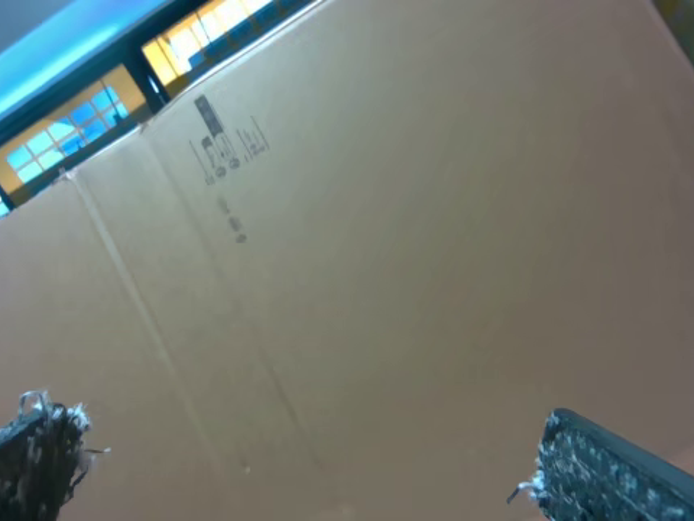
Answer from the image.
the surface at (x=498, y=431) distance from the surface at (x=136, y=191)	61.1 cm
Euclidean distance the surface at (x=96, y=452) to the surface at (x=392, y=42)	74.0 cm
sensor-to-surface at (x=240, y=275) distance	66.8 cm
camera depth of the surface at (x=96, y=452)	68.8 cm
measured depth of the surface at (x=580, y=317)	62.4 cm
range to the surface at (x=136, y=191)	68.1 cm
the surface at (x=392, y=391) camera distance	64.7 cm
